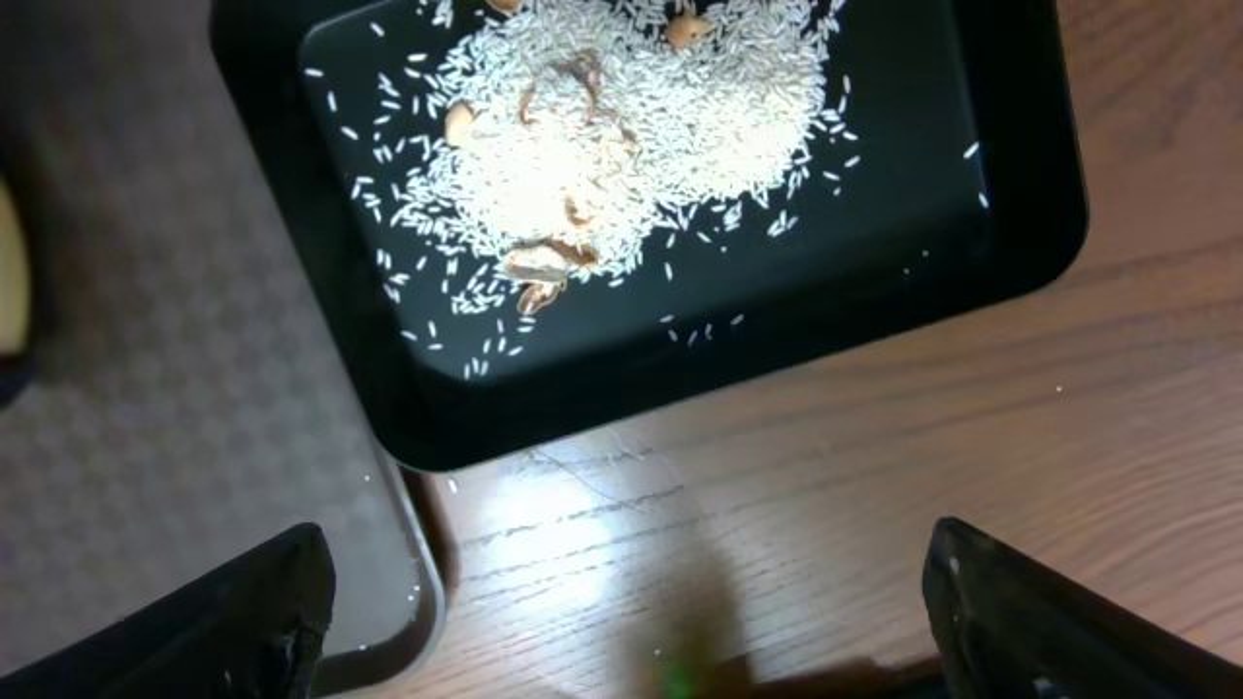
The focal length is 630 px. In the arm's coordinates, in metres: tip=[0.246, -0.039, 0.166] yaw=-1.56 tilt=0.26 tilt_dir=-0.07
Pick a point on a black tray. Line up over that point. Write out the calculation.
Black tray: at (900, 255)
Where the gripper would land: (610, 358)
Gap right in the image: about 0.120 m
Gap up in the image: about 0.044 m
Image right, in the arm's axes = (cos(yaw), sin(yaw)) = (cos(-1.56), sin(-1.56)) = (0.011, -1.000)
Image up, in the arm's axes = (-sin(yaw), cos(yaw)) = (1.000, 0.011)
Move = gap right * image right + gap up * image up = 0.120 * (0.011, -1.000) + 0.044 * (1.000, 0.011) = (0.045, -0.120) m
Goal = tip + move = (0.246, -0.039) + (0.045, -0.120) = (0.291, -0.159) m
Distance to move = sqrt(0.045^2 + (-0.120)^2) = 0.128 m
Lined up to begin with (within 0.02 m)? 0.128 >= 0.02, so no
